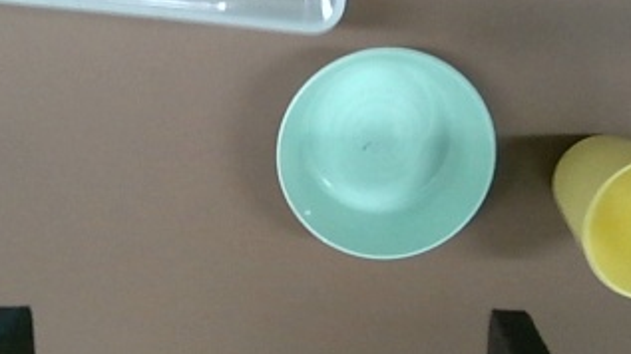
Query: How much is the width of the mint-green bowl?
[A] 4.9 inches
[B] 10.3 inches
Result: A
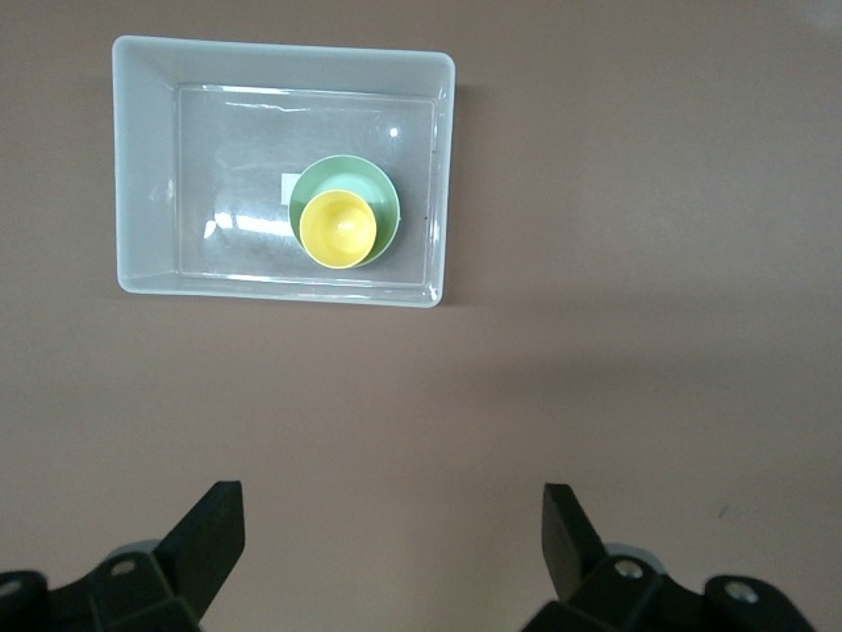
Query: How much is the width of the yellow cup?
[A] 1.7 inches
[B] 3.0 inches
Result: B
